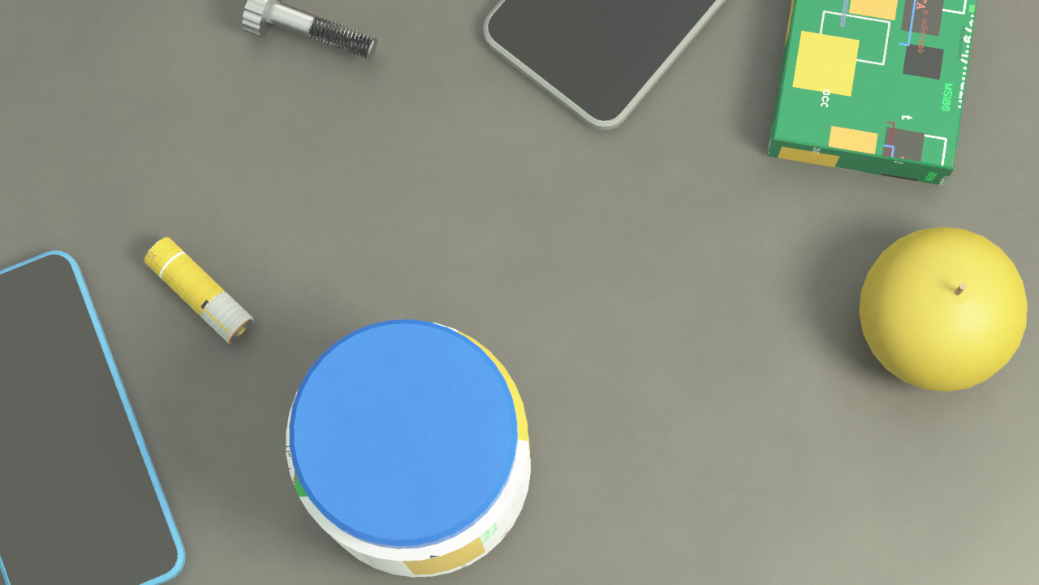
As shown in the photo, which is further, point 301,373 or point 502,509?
point 301,373

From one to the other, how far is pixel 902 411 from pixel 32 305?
0.357m

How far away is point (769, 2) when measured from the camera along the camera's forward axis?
2.767ft

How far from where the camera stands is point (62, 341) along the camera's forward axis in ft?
2.651

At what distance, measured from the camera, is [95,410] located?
2.629 ft

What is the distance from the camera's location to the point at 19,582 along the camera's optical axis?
787 mm

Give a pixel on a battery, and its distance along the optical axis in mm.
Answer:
[198, 290], 806 mm

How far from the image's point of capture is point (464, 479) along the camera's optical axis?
704mm

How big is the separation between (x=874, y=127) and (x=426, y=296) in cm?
19.5

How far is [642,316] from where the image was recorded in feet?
2.671

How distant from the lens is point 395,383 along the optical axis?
71.2 cm

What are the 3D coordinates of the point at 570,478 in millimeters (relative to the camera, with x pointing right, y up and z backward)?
(20, -75, -800)

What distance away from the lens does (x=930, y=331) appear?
0.754m

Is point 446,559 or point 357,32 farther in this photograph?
point 357,32

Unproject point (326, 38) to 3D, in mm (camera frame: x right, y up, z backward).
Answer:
(-80, 106, -829)

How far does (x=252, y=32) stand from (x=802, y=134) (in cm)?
23.2

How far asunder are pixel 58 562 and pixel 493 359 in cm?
20.0
